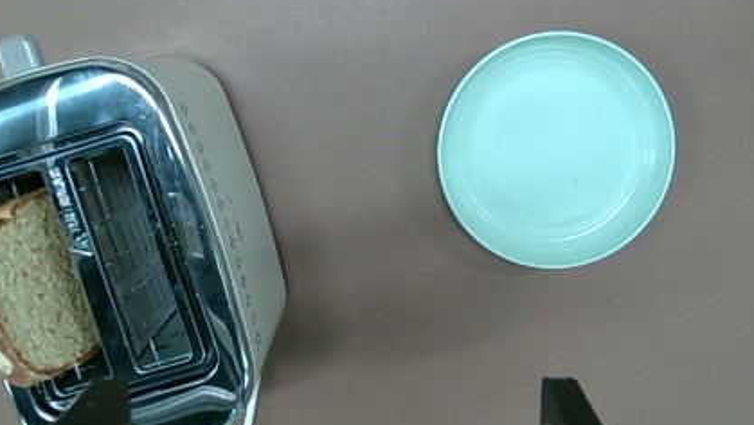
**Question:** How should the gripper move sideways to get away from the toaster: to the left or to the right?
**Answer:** Right

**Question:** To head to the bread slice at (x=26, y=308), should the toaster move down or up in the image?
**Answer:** Down

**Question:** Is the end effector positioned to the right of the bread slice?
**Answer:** Yep

